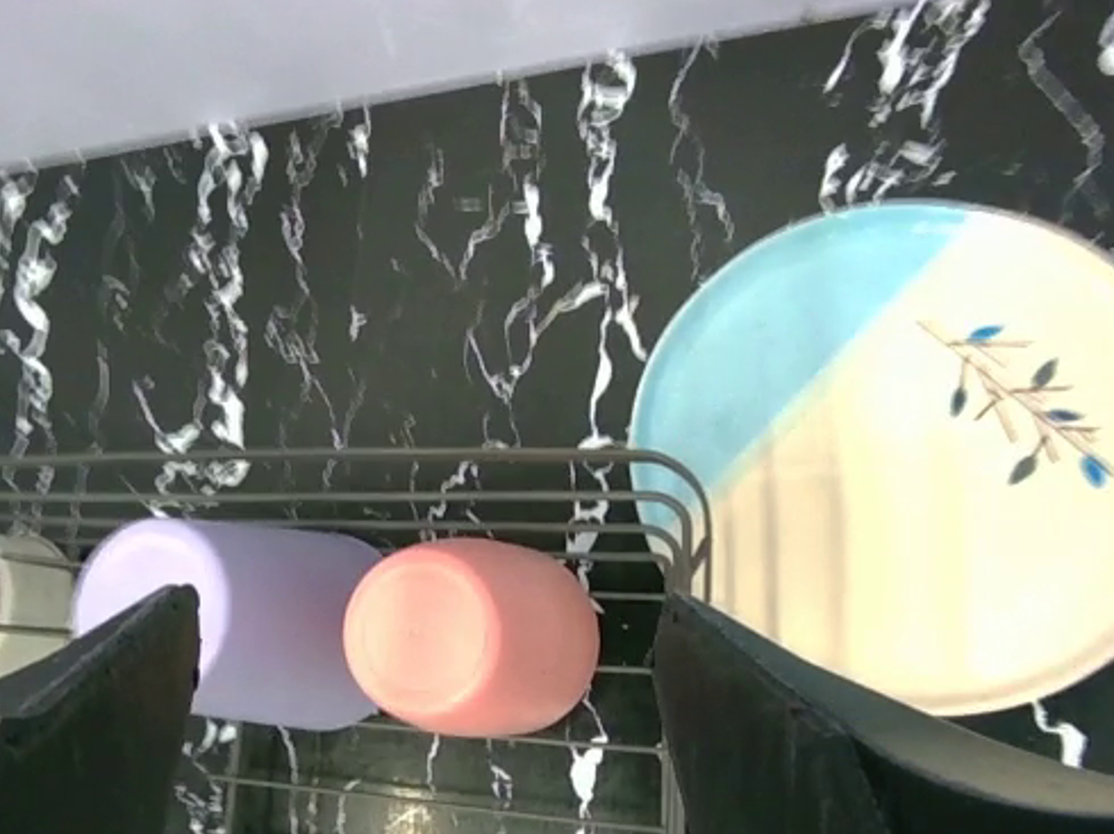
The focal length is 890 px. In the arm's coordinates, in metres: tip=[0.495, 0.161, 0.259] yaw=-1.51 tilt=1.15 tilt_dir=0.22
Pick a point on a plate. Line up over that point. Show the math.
Plate: pixel (901, 394)
Going straight down, the gripper lands at: (619, 680)
Offset right in the picture ≈ 0.121 m
Offset up in the picture ≈ 0.111 m
Picture right, in the arm's axes = (cos(yaw), sin(yaw)) = (cos(-1.51), sin(-1.51)) = (0.061, -0.998)
Picture up, in the arm's axes = (-sin(yaw), cos(yaw)) = (0.998, 0.061)
Move = offset right × picture right + offset up × picture up = 0.121 × (0.061, -0.998) + 0.111 × (0.998, 0.061) = (0.118, -0.114) m
Goal = tip + move = (0.495, 0.161) + (0.118, -0.114) = (0.613, 0.047) m
Length of the move = √(0.118² + (-0.114)²) = 0.164 m
Lined up before moving (within 0.02 m)? 0.164 ≥ 0.02, so no
